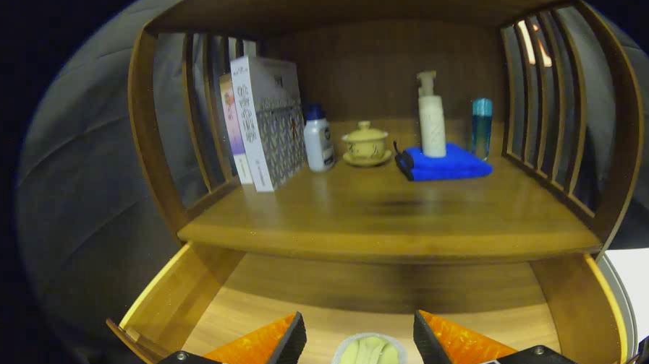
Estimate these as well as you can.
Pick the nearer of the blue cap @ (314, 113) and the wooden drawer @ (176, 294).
the wooden drawer
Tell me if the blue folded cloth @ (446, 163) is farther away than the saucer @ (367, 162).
no
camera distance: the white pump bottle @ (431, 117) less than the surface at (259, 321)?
no
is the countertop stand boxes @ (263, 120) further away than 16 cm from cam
yes
